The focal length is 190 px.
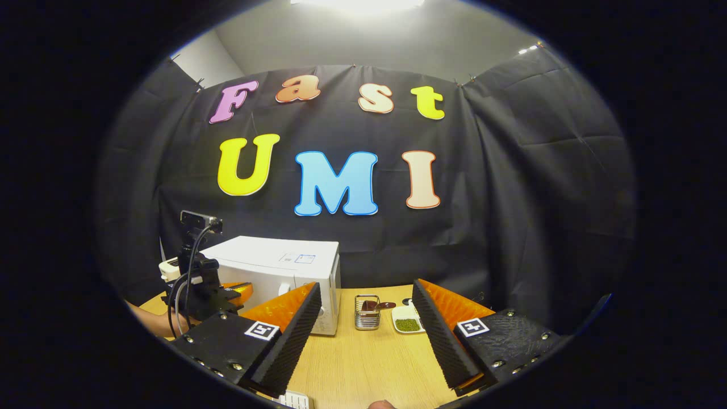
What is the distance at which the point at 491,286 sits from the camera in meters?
0.680

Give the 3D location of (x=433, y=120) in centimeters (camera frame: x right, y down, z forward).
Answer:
(37.1, -54.1, 82.2)

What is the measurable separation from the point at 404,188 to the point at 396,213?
12.8cm

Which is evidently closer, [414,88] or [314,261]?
[314,261]

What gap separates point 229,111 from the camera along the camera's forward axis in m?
0.643

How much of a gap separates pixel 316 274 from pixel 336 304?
0.534 feet

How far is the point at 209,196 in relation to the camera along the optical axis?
63.5 centimetres

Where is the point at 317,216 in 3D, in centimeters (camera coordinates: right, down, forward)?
(-19.7, 3.6, 72.9)

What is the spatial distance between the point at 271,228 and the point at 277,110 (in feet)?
2.125

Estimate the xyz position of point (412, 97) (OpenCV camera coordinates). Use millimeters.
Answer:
(263, -702, 810)

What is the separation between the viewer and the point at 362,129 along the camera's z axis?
76.5 centimetres

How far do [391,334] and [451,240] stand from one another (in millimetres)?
575

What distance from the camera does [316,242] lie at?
66.0 cm

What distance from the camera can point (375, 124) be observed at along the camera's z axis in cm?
77.5

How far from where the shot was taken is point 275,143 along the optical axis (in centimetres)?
69.8

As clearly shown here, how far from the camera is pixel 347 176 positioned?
75.0cm

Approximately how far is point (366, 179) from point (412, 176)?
0.211 meters

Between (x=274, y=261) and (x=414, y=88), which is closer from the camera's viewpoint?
(x=274, y=261)

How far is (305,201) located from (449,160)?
2.349ft

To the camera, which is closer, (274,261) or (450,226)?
(274,261)

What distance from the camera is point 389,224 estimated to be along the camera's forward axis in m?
0.770
